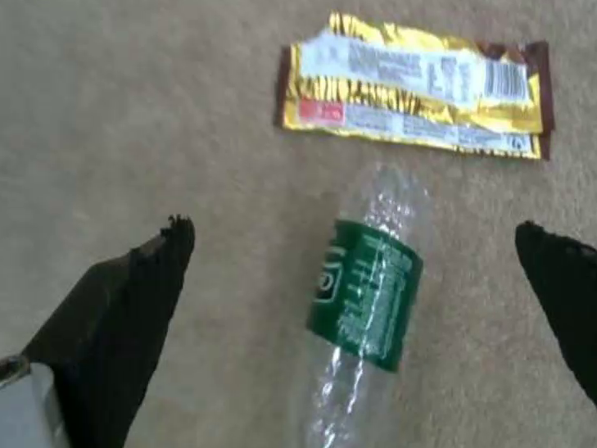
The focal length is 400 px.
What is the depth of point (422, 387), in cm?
28.5
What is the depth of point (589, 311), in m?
0.10
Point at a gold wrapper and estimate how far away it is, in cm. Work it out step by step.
Position in the image: (414, 97)
Edges: (287, 67), (545, 101)
Size in the image = sqrt((545 - 287)^2 + (101 - 67)^2) = 260 px
Real size: about 21.0 cm
Distance = focal length * real size / size in the image = 400 * 21.0 / 260 = 32.3 cm
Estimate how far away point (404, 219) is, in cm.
24.7
